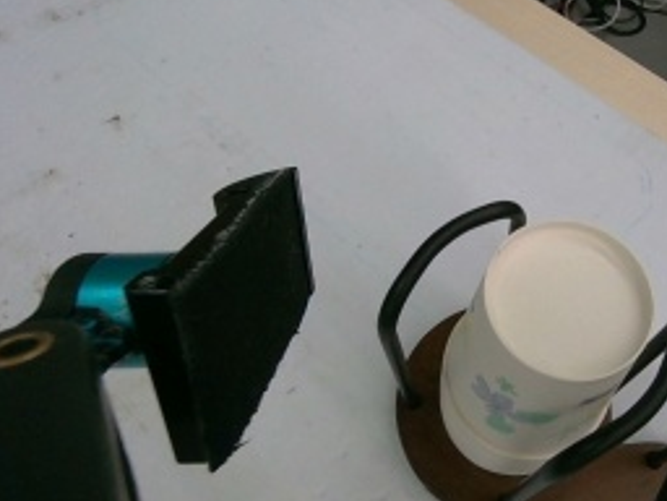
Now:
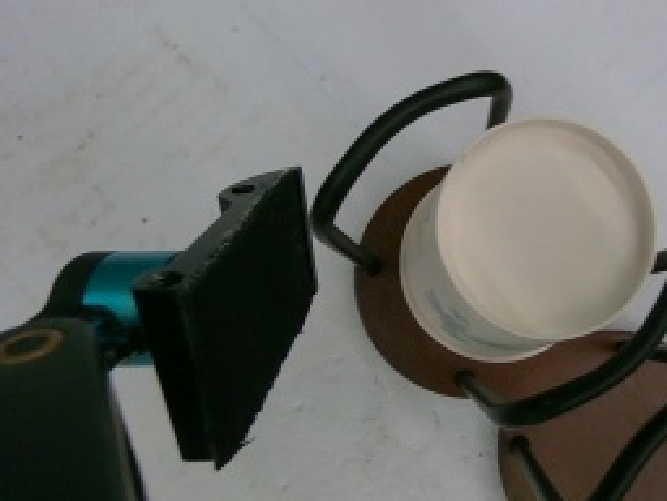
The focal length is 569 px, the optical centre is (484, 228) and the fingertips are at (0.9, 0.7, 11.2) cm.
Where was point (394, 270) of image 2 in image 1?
[434, 398]
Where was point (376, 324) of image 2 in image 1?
[419, 456]
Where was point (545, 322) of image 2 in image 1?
[578, 371]
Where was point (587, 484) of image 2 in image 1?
out of view
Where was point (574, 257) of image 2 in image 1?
[593, 322]
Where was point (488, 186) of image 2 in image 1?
[518, 272]
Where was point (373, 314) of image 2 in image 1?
[416, 446]
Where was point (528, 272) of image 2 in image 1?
[559, 335]
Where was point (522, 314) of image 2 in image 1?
[558, 368]
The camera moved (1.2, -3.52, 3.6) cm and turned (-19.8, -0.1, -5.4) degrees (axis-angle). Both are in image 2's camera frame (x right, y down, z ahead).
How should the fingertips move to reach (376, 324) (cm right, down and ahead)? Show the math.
In image 1: (419, 456)
Lens distortion: small
Corrected for the turn = (419, 456) rotated by (19.8, 0.1, 5.4) degrees = (414, 242)
Disparity in y = 242 - 324 = -82 px
Pixels from centre = 242 - 228 = 14 px
Depth = (focal length * move down - pixels from centre * move ahead) / disparity = (569 * (-3.52) - 14 * 3.6) / (-82) = (-2002.88 - 50.4) / (-82) = -2053.28 / (-82) = 25.0 cm
Right of the camera = (x - centre x) * depth / focal length = (376 - 484) * 25.0 / 569 = -4.7 cm
Down from the camera = (y - centre y) * depth / focal length = (324 - 228) * 25.0 / 569 = 4.2 cm
Offset = (right, down, depth) - fingertips = (-4.7, 4.2, 25.0) - (0.9, 0.7, 11.2) = (-5.6, 3.5, 13.8) cm
Between the fingers? no
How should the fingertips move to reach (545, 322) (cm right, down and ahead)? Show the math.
In image 1: (578, 371)
Lens distortion: small
Corrected for the turn = (578, 371) rotated by (19.8, 0.1, 5.4) degrees = (572, 180)
Disparity in y = 180 - 322 = -142 px
Pixels from centre = 180 - 228 = -48 px
Depth = (focal length * move down - pixels from centre * move ahead) / disparity = (569 * (-3.52) - (-48) * 3.6) / (-142) = (-2002.88 - (-172.8)) / (-142) = -1830.08 / (-142) = 12.9 cm
Right of the camera = (x - centre x) * depth / focal length = (545 - 484) * 12.9 / 569 = 1.4 cm
Down from the camera = (y - centre y) * depth / focal length = (322 - 228) * 12.9 / 569 = 2.1 cm
Offset = (right, down, depth) - fingertips = (1.4, 2.1, 12.9) - (0.9, 0.7, 11.2) = (0.5, 1.4, 1.7) cm
Between the fingers? no
